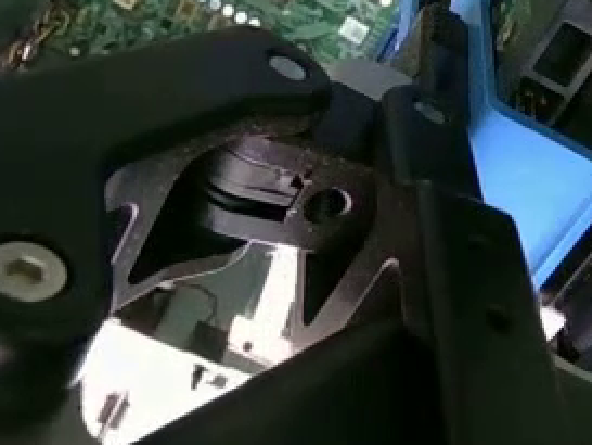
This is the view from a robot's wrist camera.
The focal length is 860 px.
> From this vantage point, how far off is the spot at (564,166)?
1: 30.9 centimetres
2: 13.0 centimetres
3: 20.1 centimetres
2: 13.0 centimetres
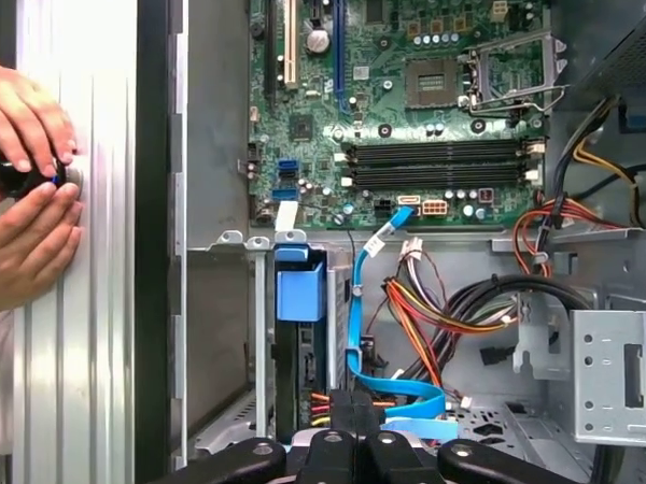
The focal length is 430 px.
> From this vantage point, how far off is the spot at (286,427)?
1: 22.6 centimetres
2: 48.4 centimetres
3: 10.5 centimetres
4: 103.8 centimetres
1: 22.6 centimetres
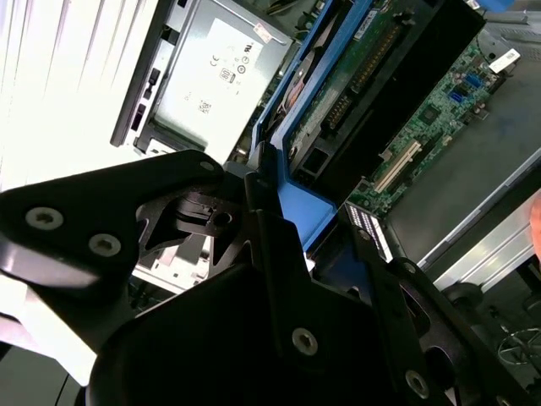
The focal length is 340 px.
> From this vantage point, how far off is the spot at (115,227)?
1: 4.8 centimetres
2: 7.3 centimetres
2: 7.3 centimetres
